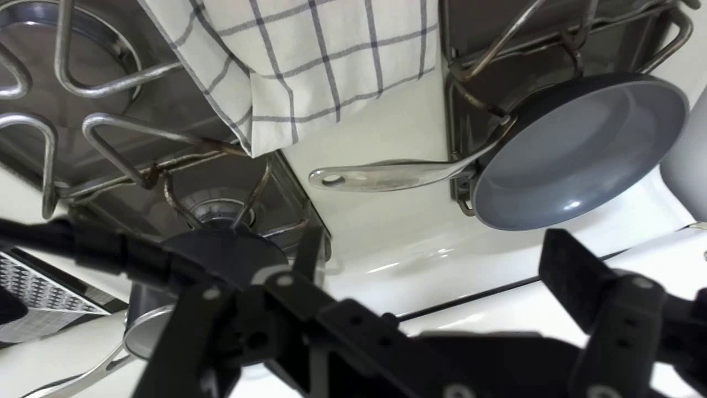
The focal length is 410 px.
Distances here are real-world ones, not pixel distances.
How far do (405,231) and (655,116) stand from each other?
311mm

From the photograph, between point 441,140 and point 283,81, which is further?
point 441,140

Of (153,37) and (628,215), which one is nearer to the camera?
(153,37)

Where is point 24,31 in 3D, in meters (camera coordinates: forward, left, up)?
(0.270, 0.220, 0.113)

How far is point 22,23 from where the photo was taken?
0.27 m

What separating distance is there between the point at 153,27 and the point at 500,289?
49.5 cm

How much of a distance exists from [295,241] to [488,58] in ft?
1.02

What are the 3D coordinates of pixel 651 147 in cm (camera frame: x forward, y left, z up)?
(42.3, -31.0, 5.5)

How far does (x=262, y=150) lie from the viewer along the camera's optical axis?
0.33 metres

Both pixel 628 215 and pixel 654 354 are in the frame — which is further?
pixel 628 215

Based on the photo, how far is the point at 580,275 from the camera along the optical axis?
5.22 inches

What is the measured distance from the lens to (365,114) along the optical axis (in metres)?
0.39

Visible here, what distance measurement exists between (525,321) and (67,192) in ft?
1.75

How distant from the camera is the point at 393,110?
15.49 inches

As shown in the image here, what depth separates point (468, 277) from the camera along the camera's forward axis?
0.57m

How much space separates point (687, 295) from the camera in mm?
484

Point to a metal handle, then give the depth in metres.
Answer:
[381, 176], 0.293 metres

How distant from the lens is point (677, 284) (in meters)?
0.49
